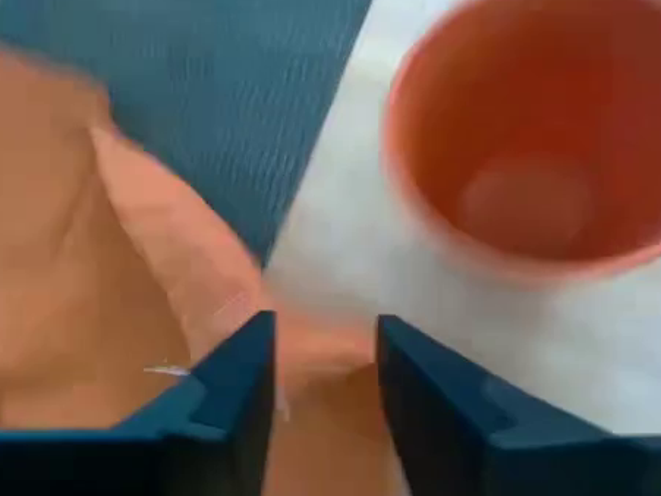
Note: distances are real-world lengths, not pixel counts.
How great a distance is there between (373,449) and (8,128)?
0.290 meters

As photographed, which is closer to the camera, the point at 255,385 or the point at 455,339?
the point at 255,385

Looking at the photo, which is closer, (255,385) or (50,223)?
(255,385)

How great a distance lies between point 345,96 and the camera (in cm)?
24.2

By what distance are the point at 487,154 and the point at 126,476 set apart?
0.641 feet

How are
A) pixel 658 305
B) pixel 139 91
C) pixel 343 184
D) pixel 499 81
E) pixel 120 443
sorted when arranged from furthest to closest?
pixel 139 91
pixel 343 184
pixel 658 305
pixel 499 81
pixel 120 443

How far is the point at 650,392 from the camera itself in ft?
0.613

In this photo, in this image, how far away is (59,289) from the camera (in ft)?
0.844

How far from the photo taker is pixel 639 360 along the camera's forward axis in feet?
0.622

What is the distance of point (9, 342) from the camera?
0.251m

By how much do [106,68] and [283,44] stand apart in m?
0.118

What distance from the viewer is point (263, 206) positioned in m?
0.242

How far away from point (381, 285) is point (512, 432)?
0.160 meters

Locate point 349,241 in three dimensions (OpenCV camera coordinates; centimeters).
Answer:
(0.8, -0.3, 22.8)

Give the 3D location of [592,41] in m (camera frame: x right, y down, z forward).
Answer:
(0.072, -0.057, 0.140)

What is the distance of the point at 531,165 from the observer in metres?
0.208

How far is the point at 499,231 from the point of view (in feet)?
0.683
